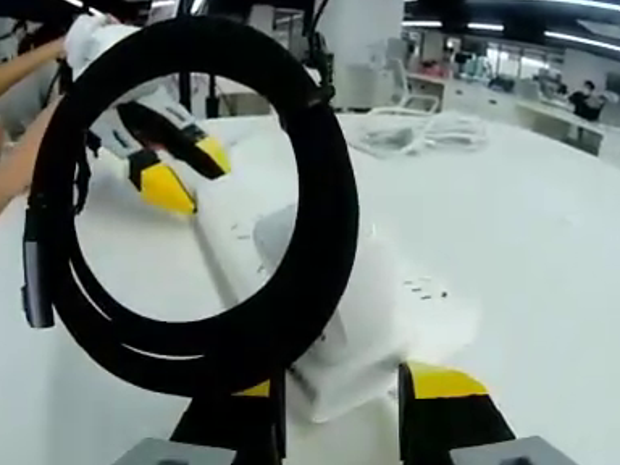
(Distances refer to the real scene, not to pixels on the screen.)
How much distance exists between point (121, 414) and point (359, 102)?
4670 millimetres

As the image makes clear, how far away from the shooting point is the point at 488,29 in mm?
4209

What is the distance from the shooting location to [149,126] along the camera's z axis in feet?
0.925

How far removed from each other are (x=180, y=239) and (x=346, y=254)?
7.64 inches

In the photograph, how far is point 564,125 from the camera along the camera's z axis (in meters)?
2.239

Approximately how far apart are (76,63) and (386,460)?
34.7cm

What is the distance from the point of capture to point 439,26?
14.867 feet

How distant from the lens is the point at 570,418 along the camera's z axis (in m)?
0.111

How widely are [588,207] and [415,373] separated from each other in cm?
42.4

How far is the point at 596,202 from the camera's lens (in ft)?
1.187

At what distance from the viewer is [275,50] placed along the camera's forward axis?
3.06 inches

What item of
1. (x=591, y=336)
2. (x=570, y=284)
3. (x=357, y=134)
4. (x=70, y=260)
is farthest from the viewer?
(x=357, y=134)

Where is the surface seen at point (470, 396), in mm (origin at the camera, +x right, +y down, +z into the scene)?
(44, 47, 81)

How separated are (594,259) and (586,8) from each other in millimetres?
5492

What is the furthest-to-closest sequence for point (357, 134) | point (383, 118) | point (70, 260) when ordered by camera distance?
point (383, 118), point (357, 134), point (70, 260)

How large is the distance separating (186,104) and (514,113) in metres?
2.483

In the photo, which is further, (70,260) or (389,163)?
(389,163)

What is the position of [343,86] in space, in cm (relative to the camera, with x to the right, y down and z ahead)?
(41.9, -196.6, 429.3)

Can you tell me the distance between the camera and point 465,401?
7.8 cm

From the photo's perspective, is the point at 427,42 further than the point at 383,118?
Yes

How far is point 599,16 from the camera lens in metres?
2.845

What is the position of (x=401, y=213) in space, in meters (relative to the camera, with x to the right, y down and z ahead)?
(0.082, -0.016, 0.299)

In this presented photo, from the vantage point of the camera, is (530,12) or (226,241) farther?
(530,12)
